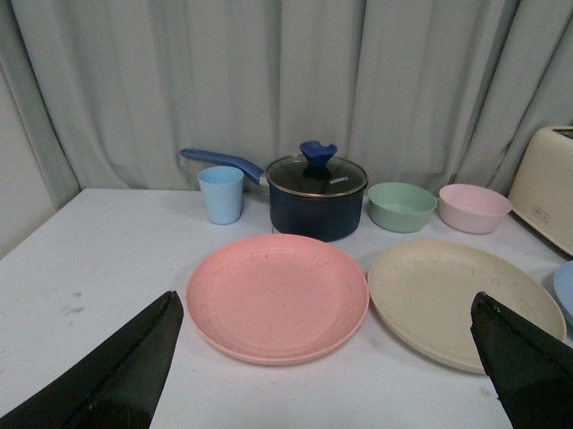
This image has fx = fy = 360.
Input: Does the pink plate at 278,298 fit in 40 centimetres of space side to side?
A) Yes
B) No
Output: A
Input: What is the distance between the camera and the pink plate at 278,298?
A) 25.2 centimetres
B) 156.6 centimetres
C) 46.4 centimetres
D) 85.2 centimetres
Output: C
